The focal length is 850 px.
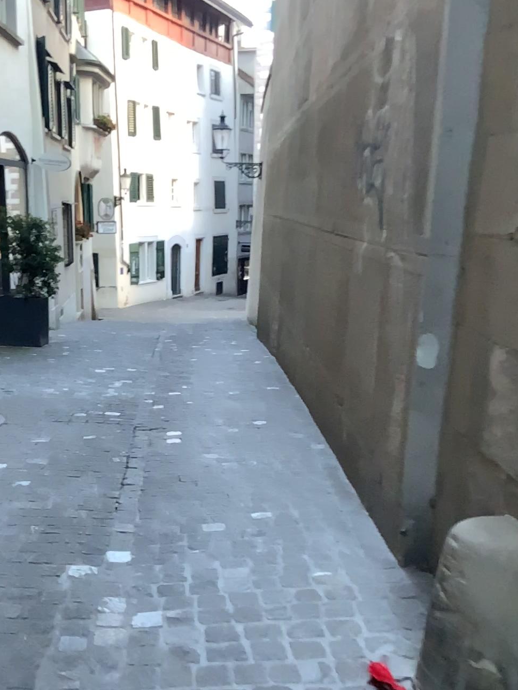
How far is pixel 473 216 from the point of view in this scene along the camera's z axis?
2822mm

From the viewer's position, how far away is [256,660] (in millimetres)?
2434

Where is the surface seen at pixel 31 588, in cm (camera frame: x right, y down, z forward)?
(-79, 85, 288)

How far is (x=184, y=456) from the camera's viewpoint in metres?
4.79

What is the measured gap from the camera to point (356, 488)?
4.04m

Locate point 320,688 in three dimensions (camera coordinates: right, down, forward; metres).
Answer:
(0.17, 0.94, 2.28)

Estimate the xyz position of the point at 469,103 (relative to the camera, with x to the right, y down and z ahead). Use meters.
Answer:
(0.67, -0.77, 2.84)

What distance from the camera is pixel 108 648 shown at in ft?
8.17

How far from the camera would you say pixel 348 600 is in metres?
2.83

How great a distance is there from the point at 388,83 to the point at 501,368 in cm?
152

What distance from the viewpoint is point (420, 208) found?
3050mm

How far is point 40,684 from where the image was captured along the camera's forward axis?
89.1 inches

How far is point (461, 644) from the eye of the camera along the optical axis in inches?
85.0

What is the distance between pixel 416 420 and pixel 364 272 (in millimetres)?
1299
